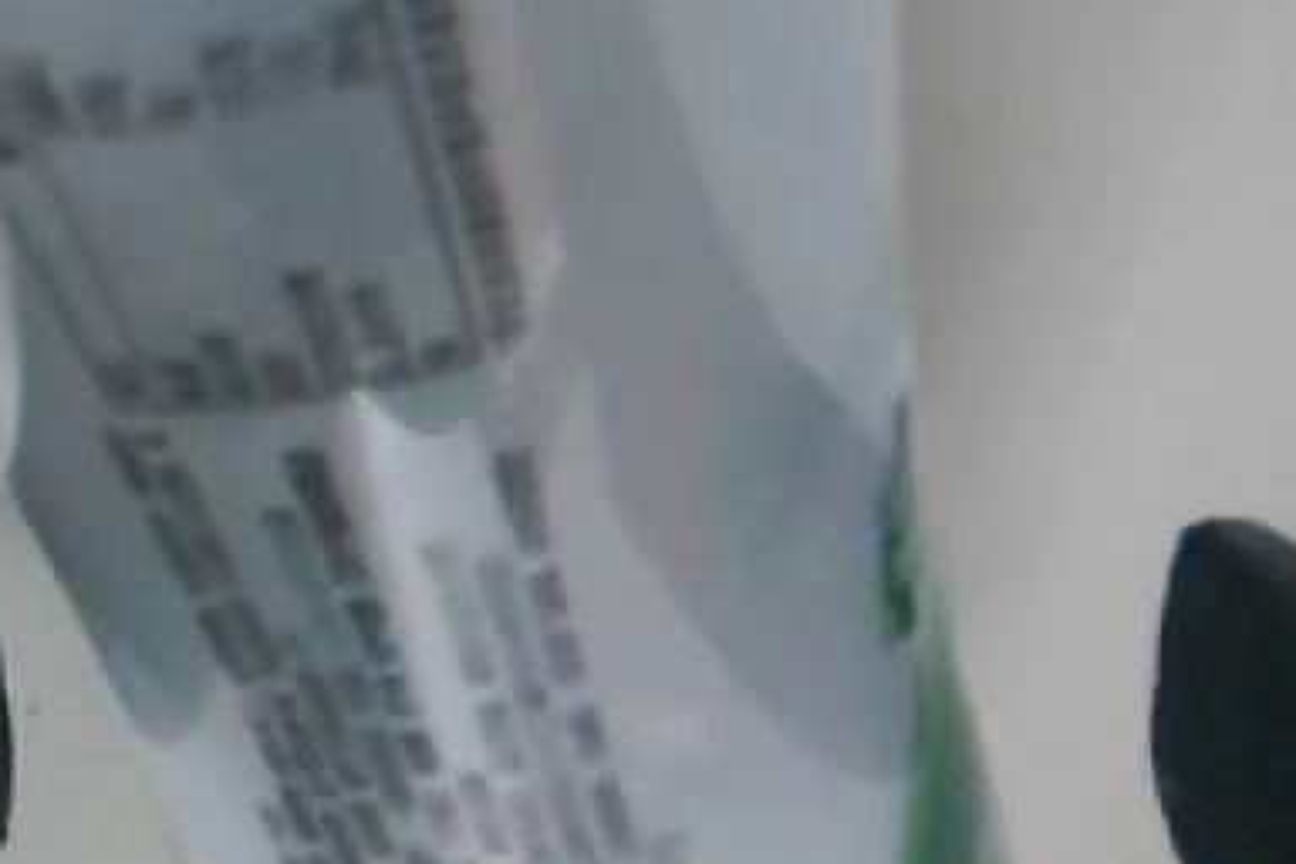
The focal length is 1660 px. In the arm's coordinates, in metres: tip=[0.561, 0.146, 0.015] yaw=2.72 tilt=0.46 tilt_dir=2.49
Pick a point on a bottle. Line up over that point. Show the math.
Bottle: at (470, 291)
Where the gripper would land: (582, 661)
Gap right in the image: about -0.018 m
Gap up in the image: about 0.045 m
Image right, in the arm's axes = (cos(yaw), sin(yaw)) = (cos(2.72), sin(2.72)) = (-0.912, 0.409)
Image up, in the arm's axes = (-sin(yaw), cos(yaw)) = (-0.409, -0.912)
Move = gap right * image right + gap up * image up = -0.018 * (-0.912, 0.409) + 0.045 * (-0.409, -0.912) = (-0.002, -0.048) m
Goal = tip + move = (0.561, 0.146) + (-0.002, -0.048) = (0.559, 0.098) m
Length of the move = sqrt((-0.002)^2 + (-0.048)^2) = 0.048 m
Lined up to begin with (within 0.02 m)? 0.048 >= 0.02, so no
